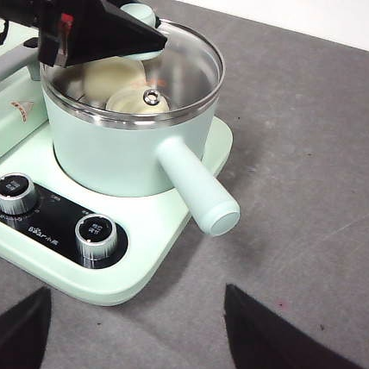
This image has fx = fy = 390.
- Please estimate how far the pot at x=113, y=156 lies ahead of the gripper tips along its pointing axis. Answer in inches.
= 8.1
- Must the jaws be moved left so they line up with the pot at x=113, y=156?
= yes
